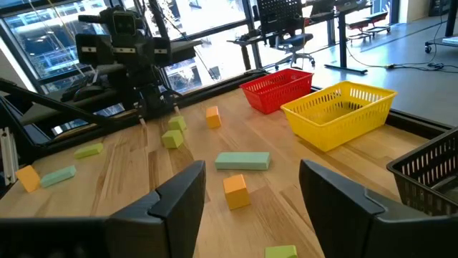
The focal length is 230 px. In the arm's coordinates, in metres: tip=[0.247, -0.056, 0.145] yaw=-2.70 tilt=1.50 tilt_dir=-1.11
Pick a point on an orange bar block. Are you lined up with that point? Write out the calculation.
Orange bar block: at (236, 190)
Where the gripper would land if it went straight down: below the image
Gap right in the image ≈ -0.038 m
Gap up in the image ≈ 0.143 m
Image right, in the arm's axes = (cos(yaw), sin(yaw)) = (cos(-2.70), sin(-2.70)) = (-0.904, -0.427)
Image up, in the arm's axes = (-sin(yaw), cos(yaw)) = (0.427, -0.904)
Move = gap right * image right + gap up * image up = -0.038 * (-0.904, -0.427) + 0.143 * (0.427, -0.904) = (0.095, -0.113) m
Goal = tip + move = (0.247, -0.056) + (0.095, -0.113) = (0.342, -0.169) m
Length of the move = sqrt(0.095^2 + (-0.113)^2) = 0.148 m
Lined up (within 0.02 m)? 0.148 >= 0.02, so no
